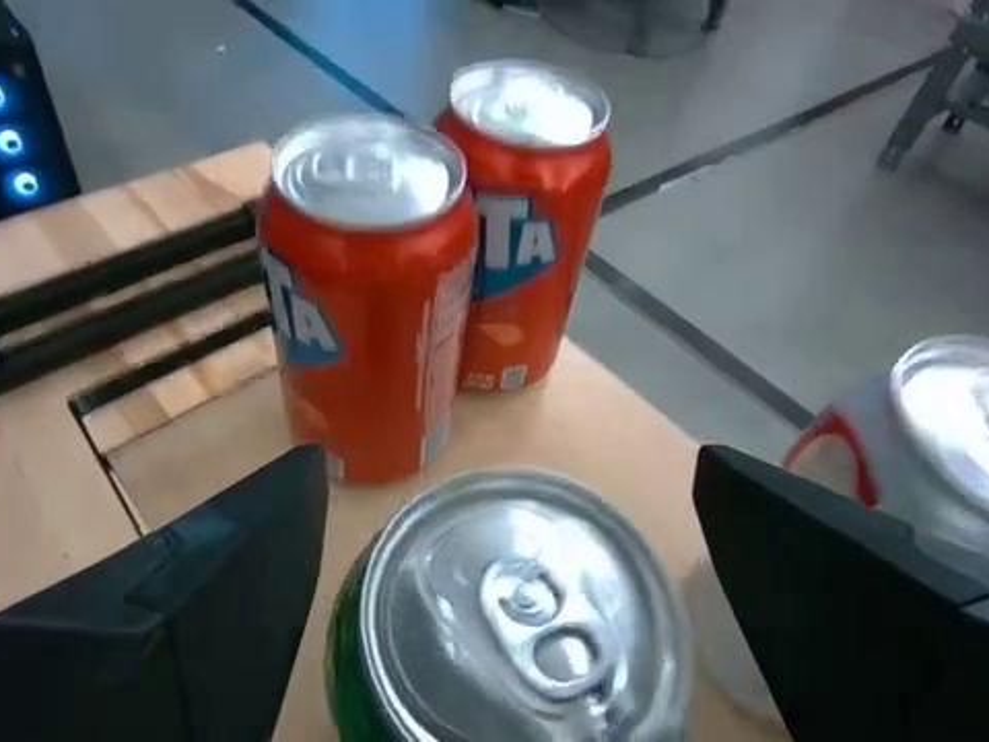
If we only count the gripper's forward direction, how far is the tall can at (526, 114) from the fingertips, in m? about 0.137 m
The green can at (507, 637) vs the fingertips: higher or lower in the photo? lower
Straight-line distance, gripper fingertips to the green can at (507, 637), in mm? about 25 mm
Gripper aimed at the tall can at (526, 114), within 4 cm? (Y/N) N
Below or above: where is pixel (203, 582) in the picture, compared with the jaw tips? below
